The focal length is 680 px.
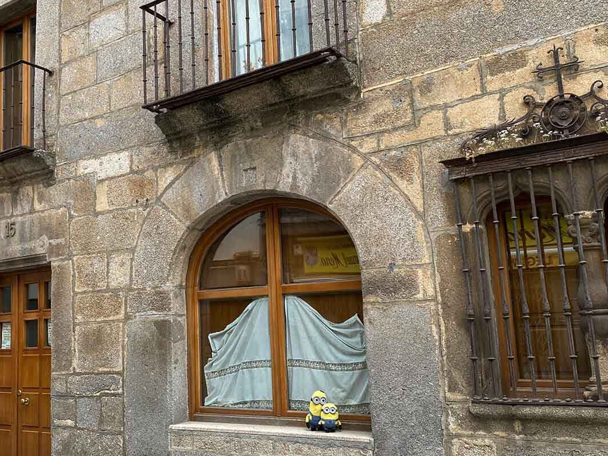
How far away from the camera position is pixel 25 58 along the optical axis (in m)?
7.05

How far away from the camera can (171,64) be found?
5.58 m

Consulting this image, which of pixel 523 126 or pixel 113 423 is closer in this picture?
pixel 523 126

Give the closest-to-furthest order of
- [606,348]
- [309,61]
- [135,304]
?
[606,348] < [309,61] < [135,304]

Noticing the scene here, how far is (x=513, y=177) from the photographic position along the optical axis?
401 cm

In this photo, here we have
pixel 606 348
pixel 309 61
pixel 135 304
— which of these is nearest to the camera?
pixel 606 348

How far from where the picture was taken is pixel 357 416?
4.74 meters

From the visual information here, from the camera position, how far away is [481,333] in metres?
4.05

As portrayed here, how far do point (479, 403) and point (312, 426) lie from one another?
1.24m

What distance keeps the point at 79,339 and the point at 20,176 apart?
174cm

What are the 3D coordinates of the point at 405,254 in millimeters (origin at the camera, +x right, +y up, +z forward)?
(635, -165, 4352)

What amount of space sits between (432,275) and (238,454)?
6.25ft

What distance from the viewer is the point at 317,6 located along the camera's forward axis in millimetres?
4962

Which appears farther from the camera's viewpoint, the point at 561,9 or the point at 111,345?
the point at 111,345

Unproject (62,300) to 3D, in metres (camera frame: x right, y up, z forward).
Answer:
(-2.15, -0.65, 5.93)

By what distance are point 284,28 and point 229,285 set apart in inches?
80.4

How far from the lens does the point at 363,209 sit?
14.9ft

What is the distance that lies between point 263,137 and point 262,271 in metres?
1.04

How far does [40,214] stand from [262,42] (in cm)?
267

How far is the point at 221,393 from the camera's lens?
17.5 ft

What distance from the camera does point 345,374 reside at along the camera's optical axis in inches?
190

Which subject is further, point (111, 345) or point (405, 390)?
point (111, 345)

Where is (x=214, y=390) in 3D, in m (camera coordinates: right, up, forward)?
(-0.71, -1.29, 5.37)
